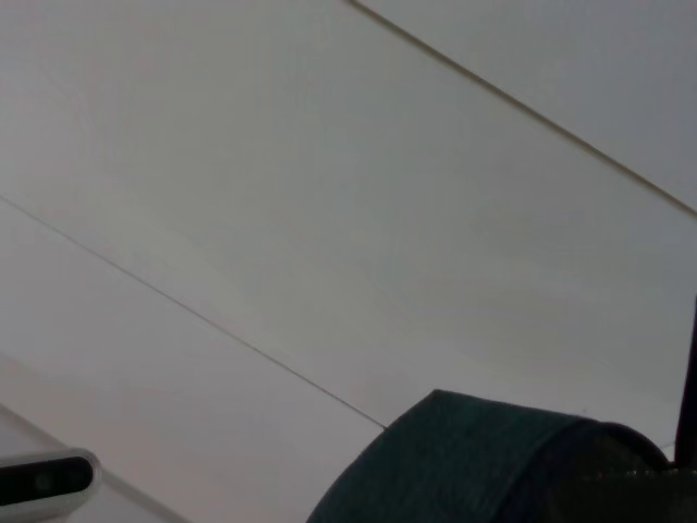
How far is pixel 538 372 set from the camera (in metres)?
0.478

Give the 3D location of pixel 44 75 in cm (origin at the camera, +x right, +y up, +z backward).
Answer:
(-19.8, 12.0, -42.5)

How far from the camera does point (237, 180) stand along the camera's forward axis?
42.7 cm

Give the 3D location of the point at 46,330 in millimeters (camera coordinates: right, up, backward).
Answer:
(-333, -72, -716)

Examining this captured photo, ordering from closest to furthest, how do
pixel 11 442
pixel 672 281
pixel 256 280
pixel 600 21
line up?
pixel 600 21
pixel 672 281
pixel 256 280
pixel 11 442

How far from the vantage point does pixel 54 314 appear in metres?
0.682

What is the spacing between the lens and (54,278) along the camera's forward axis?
623 millimetres

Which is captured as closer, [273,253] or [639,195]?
[639,195]

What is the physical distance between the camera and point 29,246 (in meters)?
0.597

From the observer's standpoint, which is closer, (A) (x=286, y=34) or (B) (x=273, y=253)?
(A) (x=286, y=34)

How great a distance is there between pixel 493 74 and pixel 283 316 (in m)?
0.280

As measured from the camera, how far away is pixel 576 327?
0.428m

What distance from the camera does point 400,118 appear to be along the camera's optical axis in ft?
1.142

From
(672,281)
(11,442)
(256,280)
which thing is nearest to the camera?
(672,281)

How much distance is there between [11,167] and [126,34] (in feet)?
0.671

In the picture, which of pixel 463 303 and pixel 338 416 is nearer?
pixel 463 303

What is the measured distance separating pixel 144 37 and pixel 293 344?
275mm

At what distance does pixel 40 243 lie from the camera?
586 mm

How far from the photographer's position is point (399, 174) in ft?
1.235

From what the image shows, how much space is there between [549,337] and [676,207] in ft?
0.449

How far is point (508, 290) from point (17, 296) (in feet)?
1.699

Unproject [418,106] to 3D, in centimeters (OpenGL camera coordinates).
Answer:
(3.2, 8.1, -33.9)

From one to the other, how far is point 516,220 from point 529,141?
0.181 feet
